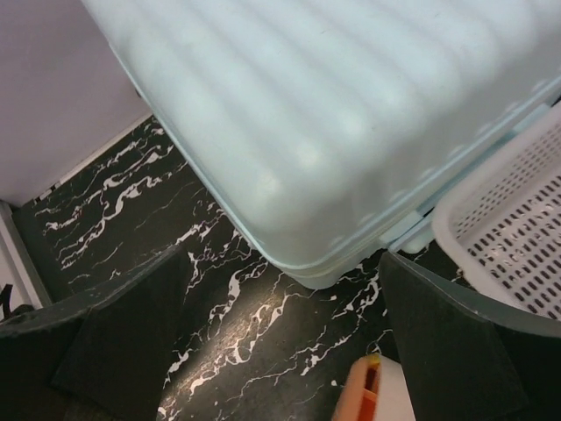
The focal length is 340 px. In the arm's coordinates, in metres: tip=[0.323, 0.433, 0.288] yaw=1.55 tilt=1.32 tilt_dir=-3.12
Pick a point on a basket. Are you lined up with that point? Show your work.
Basket: pixel (497, 224)
Going straight down, the gripper lands at: (324, 332)
Gap right in the image ≈ 0.208 m
Gap up in the image ≈ 0.112 m
Image right, in the arm's axes = (cos(yaw), sin(yaw)) = (cos(1.55), sin(1.55)) = (0.021, 1.000)
Image up, in the arm's axes = (-sin(yaw), cos(yaw)) = (-1.000, 0.021)
Move = gap right × image right + gap up × image up = 0.208 × (0.021, 1.000) + 0.112 × (-1.000, 0.021) = (-0.108, 0.210) m
Goal = tip + move = (0.323, 0.433) + (-0.108, 0.210) = (0.215, 0.643) m
Length of the move = √((-0.108)² + 0.210²) = 0.236 m
Lined up (within 0.02 m)? 0.236 ≥ 0.02, so no
